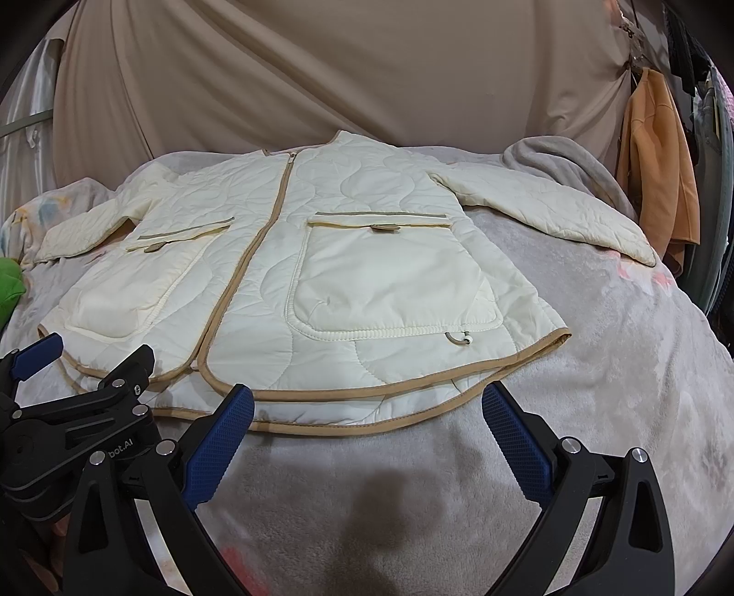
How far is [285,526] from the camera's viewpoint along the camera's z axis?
102 mm

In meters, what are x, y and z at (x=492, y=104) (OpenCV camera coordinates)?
(0.293, -0.480, 0.498)

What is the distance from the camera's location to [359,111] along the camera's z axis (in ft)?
1.696

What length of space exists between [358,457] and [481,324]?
0.395 ft

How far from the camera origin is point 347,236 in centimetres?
26.4

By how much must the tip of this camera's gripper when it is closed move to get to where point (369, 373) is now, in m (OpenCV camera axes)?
(-0.001, 0.000, 0.025)

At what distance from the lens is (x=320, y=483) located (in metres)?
0.122

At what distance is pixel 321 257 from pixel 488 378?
159mm

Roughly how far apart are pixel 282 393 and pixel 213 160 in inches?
25.43

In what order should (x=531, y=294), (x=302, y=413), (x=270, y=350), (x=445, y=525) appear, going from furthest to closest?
(x=531, y=294)
(x=270, y=350)
(x=302, y=413)
(x=445, y=525)

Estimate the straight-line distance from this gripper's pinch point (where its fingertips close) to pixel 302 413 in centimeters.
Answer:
4.3

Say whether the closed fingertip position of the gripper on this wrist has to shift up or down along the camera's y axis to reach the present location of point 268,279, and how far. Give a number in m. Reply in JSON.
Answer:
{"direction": "up", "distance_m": 0.059}

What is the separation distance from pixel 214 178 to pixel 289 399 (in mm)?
476

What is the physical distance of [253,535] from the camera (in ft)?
0.314

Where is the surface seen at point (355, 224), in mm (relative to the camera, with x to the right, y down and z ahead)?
(-13, -87, 290)

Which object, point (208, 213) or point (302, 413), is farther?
point (208, 213)

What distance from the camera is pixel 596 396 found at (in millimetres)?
151

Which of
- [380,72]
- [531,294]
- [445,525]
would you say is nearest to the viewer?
[445,525]

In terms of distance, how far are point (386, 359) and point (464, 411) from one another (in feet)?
0.187

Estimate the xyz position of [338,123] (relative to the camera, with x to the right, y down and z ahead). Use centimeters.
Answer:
(-6.7, -41.4, 53.9)

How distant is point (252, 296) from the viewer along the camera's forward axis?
7.96 inches

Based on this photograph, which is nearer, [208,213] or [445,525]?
[445,525]

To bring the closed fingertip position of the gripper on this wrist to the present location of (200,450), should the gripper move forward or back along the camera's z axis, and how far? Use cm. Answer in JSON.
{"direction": "back", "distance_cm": 6.4}

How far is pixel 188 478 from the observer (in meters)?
0.054

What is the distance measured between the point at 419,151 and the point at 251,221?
0.435m

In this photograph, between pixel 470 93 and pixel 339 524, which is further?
pixel 470 93

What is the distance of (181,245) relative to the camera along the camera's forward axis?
0.258 metres
